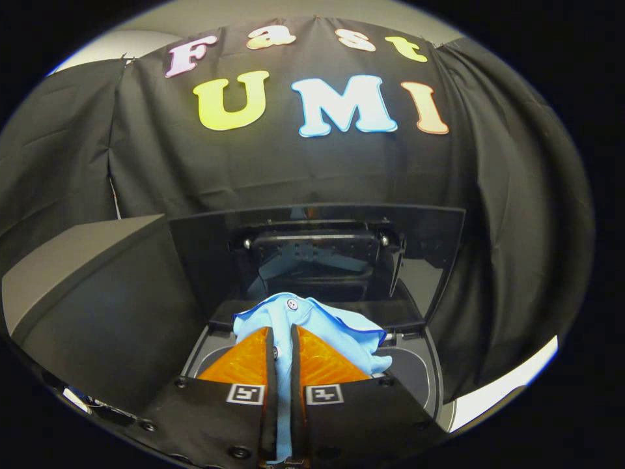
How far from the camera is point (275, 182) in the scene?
2.478ft

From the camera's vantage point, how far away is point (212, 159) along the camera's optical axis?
72.7 centimetres

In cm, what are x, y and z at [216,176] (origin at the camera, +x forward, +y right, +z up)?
(75.0, -37.0, 26.5)

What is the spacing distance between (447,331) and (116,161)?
1.814 m

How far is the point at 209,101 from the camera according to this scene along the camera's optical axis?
2.101 ft

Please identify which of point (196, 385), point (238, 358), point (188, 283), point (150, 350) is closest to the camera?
point (196, 385)

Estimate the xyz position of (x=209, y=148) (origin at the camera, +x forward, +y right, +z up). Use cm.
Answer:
(71.0, -39.2, 39.6)

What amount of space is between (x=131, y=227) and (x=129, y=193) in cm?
74.6

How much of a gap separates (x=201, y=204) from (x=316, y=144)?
529mm

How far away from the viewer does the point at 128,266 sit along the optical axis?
0.630 feet

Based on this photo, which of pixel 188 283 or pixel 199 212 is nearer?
pixel 188 283

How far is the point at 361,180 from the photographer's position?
74.0cm

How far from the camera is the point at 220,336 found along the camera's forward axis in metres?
0.311

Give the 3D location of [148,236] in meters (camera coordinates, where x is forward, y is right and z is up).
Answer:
(0.231, -0.225, -0.001)

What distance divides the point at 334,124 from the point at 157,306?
787mm

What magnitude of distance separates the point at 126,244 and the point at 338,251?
10.49 inches

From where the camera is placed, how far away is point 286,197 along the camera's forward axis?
772mm

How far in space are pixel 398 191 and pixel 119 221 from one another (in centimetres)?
84.6

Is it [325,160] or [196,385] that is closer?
[196,385]

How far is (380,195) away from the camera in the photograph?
757 millimetres

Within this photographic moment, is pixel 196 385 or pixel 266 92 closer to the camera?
pixel 196 385

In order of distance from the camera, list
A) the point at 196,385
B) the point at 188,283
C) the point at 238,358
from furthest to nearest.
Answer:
the point at 188,283 > the point at 238,358 > the point at 196,385

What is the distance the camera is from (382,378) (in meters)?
0.066
